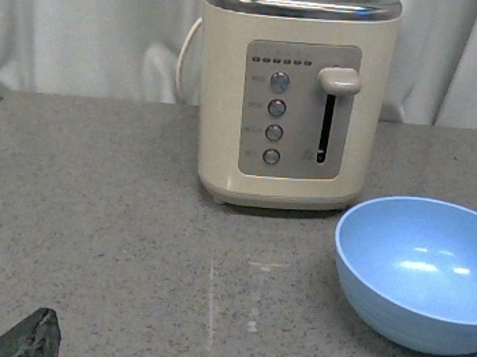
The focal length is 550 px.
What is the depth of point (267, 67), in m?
0.41
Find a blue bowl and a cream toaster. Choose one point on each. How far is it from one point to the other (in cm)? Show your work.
Blue bowl: at (435, 274), depth ≈ 42.1 cm
Cream toaster: at (298, 28), depth ≈ 40.0 cm
Offset across the image ≈ 21.2 cm
Depth offset = 42.1 - 40.0 = 2.1 cm
Distance = √(offset across the image² + depth offset²) = √(21.2² + 2.1²) = 21.3 cm
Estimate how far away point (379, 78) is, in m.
0.43
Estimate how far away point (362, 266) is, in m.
0.41
